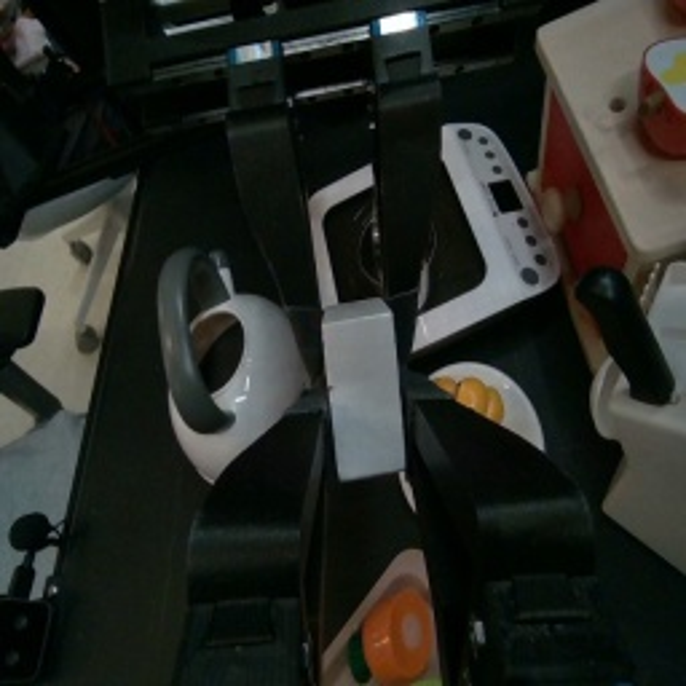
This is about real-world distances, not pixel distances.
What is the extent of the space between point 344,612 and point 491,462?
0.778 feet

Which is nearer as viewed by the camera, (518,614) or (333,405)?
(518,614)

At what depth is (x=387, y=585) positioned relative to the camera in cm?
27.8

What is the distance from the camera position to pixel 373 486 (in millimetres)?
314

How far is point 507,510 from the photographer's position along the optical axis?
0.072 meters

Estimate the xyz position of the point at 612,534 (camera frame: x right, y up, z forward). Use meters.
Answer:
(0.170, -0.090, 0.262)

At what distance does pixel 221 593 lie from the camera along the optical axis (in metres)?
0.070

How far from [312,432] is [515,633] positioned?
0.054 metres

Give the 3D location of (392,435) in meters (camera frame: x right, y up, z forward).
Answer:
(0.014, -0.019, 0.119)

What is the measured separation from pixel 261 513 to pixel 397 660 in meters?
0.211

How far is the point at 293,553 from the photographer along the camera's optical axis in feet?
0.238

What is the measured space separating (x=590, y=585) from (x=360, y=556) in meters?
0.244

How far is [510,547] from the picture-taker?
0.230ft

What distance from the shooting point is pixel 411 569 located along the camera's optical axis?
278 mm

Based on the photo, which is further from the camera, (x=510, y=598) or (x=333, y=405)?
(x=333, y=405)

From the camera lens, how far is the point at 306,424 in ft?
0.351

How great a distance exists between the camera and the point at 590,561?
71 mm

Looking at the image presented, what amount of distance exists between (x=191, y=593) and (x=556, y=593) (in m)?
0.061

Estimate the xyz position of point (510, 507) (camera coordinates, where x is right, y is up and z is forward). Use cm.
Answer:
(2.9, -2.1, 7.2)
